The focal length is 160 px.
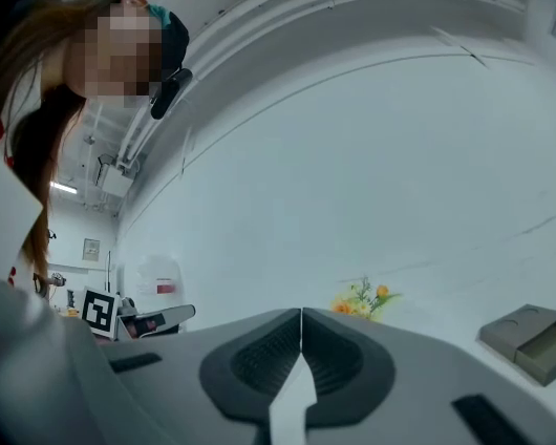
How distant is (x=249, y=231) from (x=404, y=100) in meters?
0.93

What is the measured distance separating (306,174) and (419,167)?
1.397 ft

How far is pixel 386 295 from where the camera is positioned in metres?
0.31

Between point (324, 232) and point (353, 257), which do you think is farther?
point (324, 232)

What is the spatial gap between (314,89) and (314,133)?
358 mm

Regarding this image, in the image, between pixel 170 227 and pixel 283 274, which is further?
pixel 170 227

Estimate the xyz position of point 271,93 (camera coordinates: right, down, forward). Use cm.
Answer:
(-7.2, -88.0, 93.4)

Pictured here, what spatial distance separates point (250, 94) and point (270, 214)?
1.08 metres

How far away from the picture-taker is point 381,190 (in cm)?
46.2

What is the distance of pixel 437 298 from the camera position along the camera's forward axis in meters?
0.29

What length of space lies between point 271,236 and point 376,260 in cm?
41.0

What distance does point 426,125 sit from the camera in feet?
1.31

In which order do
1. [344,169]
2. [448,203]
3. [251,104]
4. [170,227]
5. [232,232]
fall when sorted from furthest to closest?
[170,227]
[251,104]
[232,232]
[344,169]
[448,203]

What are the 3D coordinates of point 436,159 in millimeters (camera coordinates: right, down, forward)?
(538, -233, 368)

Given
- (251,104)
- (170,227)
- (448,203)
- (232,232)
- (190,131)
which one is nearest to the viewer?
(448,203)

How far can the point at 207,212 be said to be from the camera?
0.95 m

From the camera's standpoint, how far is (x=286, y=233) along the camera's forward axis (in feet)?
2.04

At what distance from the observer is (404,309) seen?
0.34 meters

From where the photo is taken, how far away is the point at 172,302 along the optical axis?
942 mm

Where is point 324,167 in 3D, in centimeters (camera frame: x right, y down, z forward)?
(18.2, -22.2, 59.7)

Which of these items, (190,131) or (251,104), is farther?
(190,131)

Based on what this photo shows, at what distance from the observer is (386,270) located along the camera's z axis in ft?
1.32

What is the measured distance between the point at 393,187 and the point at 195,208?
3.667ft
